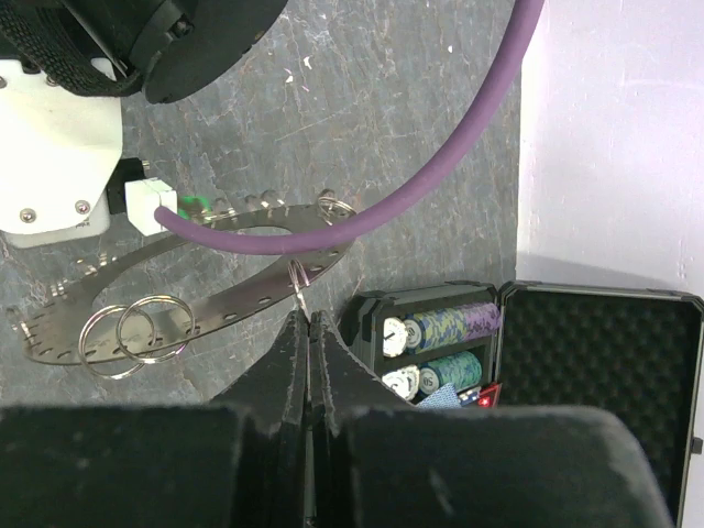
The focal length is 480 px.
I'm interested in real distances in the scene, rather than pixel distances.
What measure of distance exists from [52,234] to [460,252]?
48.0 centimetres

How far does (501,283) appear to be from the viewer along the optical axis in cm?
66.2

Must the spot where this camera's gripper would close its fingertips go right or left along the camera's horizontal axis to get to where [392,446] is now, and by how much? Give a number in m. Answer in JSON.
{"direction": "right", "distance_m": 0.016}

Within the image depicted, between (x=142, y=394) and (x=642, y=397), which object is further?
(x=642, y=397)

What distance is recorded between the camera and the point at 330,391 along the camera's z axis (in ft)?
0.277

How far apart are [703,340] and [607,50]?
0.350 metres

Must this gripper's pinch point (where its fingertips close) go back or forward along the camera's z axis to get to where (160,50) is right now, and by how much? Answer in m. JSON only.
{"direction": "back", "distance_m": 0.028}

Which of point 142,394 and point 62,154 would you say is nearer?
point 62,154

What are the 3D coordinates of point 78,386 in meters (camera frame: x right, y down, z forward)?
(-0.193, 0.087, 0.320)

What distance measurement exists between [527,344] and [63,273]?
0.497 meters

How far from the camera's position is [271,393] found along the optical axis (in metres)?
0.083

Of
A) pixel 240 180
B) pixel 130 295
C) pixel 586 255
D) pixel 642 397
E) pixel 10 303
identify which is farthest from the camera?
pixel 586 255

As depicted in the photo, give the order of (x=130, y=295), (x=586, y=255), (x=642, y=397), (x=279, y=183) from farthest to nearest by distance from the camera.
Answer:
(x=586, y=255)
(x=642, y=397)
(x=279, y=183)
(x=130, y=295)

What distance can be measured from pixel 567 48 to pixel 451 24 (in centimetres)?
18.6

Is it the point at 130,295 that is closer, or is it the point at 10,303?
the point at 10,303

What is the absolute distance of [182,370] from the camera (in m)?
0.370

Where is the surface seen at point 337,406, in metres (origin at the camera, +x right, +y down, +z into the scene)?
(-0.003, 0.023, 0.077)

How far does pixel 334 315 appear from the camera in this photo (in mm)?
472

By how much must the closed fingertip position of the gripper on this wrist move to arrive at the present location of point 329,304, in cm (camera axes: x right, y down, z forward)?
(-0.9, 2.2, 31.5)

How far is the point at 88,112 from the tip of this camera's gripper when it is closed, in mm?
124

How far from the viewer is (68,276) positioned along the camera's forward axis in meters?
0.307

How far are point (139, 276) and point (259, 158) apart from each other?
137 mm

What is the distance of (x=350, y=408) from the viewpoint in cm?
7.7

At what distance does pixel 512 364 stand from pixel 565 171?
0.870 ft

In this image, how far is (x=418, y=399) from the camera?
0.486m

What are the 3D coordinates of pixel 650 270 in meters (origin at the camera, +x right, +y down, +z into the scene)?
(0.353, 0.007, 0.590)

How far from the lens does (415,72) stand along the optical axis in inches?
19.98
